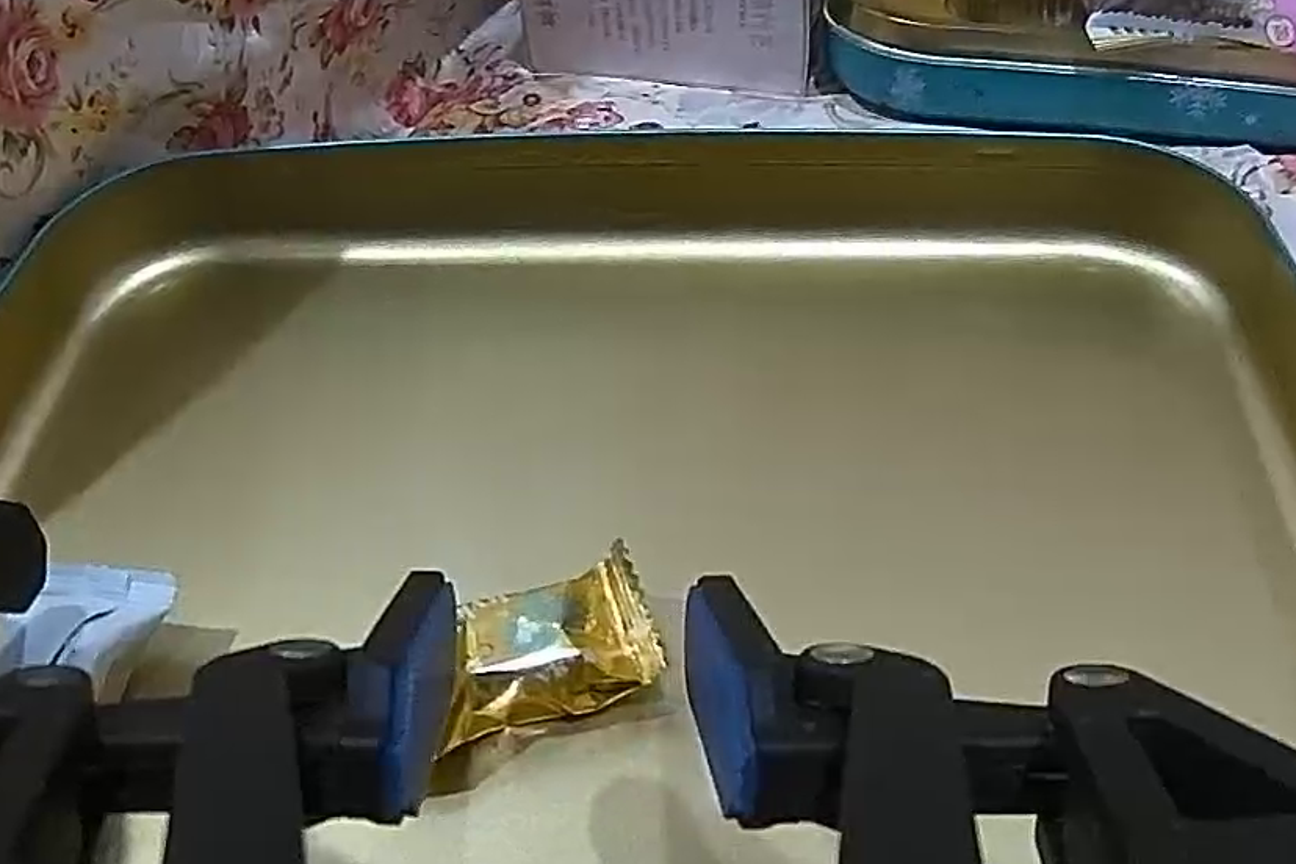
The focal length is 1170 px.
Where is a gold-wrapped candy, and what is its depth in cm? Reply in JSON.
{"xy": [536, 656], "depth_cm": 19.6}
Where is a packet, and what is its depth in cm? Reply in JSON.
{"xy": [96, 620], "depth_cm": 20.9}
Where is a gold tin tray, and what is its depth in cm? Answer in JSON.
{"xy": [709, 385], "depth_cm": 26.8}
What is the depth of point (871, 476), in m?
0.241
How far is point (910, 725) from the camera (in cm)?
8.0
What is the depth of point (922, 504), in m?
0.233
